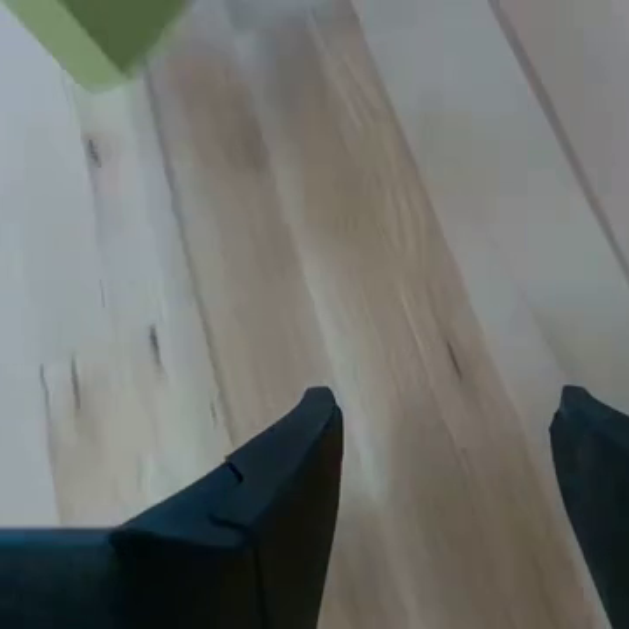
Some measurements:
in-plane offset from the tool axis to the pale green block at (x=98, y=34) - 0.079 m left, then 0.073 m up
remaining stroke from the gripper tips to the pale green block at (x=98, y=34) - 0.049 m
